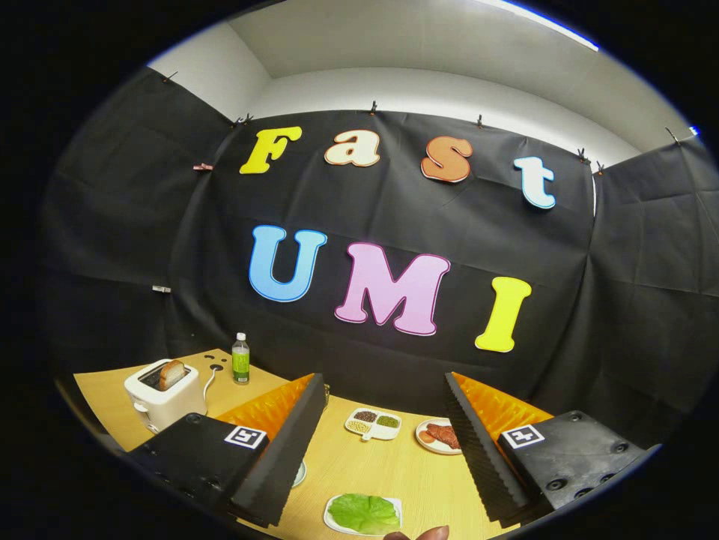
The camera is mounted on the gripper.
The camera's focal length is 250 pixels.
<question>Find a plate and give the pixel. Return JSON.</question>
<answer>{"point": [433, 446]}</answer>
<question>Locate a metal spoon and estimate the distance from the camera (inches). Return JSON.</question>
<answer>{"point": null, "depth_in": null}</answer>
<question>In this picture, how far from the camera is the surface at [582, 353]? In inches, please. A rough figure will do. Return JSON.</question>
<answer>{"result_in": 23}</answer>
